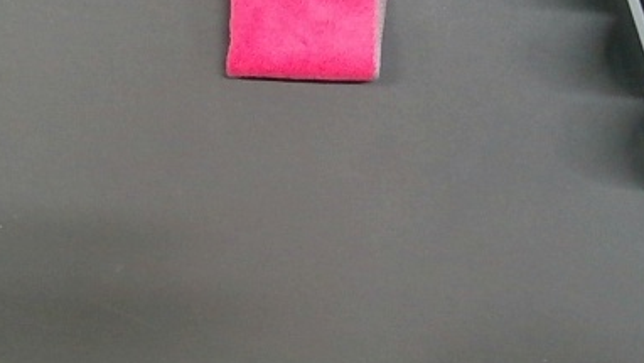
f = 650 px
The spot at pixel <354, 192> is 0.0 in above the table.
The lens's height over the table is 21.4 in.
